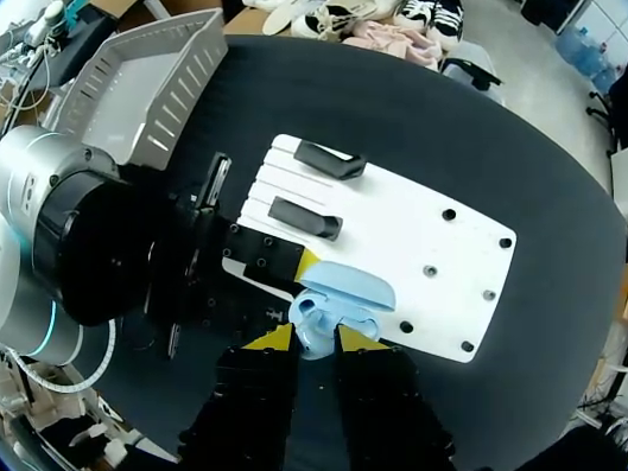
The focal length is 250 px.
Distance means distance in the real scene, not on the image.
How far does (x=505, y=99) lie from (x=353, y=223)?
1.537 metres

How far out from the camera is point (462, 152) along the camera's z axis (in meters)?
0.244

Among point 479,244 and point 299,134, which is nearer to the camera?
point 479,244

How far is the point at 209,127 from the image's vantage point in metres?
0.280

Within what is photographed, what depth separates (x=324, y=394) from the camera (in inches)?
9.46

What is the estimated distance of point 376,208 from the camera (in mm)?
240

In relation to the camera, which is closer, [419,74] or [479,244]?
[479,244]

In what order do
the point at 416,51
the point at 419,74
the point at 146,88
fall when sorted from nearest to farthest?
1. the point at 419,74
2. the point at 146,88
3. the point at 416,51

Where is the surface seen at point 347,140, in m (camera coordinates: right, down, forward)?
(0.036, -0.104, 0.259)

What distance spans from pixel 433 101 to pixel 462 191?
0.119 metres

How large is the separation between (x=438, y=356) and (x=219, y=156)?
280 millimetres

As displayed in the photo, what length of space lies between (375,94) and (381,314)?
250mm

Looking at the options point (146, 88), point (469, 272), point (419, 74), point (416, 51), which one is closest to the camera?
point (469, 272)

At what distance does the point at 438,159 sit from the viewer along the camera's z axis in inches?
9.69

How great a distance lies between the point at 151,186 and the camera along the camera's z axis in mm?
282

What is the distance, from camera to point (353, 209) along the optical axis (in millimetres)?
243

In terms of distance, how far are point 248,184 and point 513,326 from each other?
36.1 cm

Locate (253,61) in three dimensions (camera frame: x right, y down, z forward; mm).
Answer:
(-87, -247, 285)

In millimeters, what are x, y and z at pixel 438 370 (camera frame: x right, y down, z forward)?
(140, 153, 227)

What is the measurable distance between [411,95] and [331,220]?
0.194m

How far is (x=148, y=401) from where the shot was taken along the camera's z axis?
260mm

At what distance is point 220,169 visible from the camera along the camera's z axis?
0.441 feet

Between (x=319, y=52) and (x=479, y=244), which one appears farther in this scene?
(x=319, y=52)
